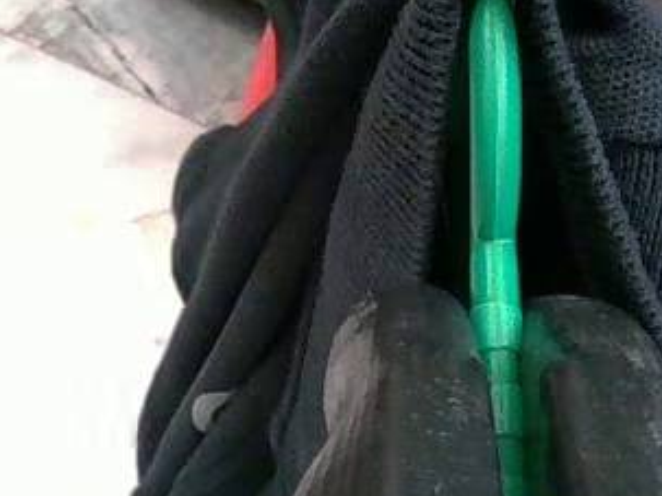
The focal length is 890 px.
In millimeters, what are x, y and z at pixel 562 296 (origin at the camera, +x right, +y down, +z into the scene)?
(25, 5, 95)

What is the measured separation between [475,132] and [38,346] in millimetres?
872

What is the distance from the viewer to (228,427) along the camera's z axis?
180 millimetres

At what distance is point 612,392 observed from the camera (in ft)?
0.227

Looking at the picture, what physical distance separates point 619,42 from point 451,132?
28 mm

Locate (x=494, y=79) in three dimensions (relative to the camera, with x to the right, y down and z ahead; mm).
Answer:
(19, -19, 100)

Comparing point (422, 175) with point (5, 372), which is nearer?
point (422, 175)

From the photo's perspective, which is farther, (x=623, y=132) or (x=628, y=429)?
(x=623, y=132)

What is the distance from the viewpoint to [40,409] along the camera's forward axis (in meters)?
0.875

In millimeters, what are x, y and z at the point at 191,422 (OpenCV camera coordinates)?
(-29, 36, 186)

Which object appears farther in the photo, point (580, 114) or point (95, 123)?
point (95, 123)

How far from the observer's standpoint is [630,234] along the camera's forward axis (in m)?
0.101

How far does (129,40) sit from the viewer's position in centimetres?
118.5

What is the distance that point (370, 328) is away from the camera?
8.2cm

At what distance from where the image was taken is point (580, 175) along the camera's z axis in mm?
100

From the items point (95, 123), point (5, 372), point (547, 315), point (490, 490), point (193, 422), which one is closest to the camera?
point (490, 490)

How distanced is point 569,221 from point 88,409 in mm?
843

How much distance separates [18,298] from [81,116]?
0.857 ft

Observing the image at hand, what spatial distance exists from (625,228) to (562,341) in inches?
0.96

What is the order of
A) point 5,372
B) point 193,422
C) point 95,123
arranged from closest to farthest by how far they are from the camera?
point 193,422
point 5,372
point 95,123

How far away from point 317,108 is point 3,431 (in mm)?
810

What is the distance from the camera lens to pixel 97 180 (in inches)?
41.01

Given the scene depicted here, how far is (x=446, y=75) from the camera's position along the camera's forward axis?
101 mm
